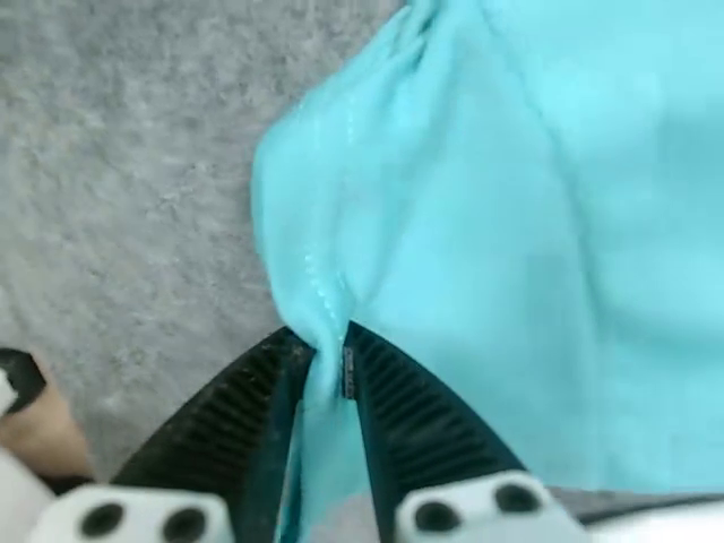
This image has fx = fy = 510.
Prompt: What is the distance between the camera and the teal shirt at pixel <475, 227>? Round it. Spell it out.
Response: twelve centimetres

Prompt: Camera-to-pixel <154, 27> range? Round it. Spell it out.
Response: eleven centimetres

Prompt: Would you say pixel <313, 304> lies more than 17 centimetres from where the camera is?
Response: no

Prompt: The teal shirt at pixel <475, 227> from pixel <516, 141>, distance? Round it. Spell it out.
Response: two centimetres

Prompt: Depth estimate for pixel <239, 190>, please. Round it. Spell it out.
Response: twelve centimetres

Prompt: Find the real distance, not the image one, between pixel <313, 304> and pixel <33, 422>. Round it. Spell it out.
Response: ten centimetres

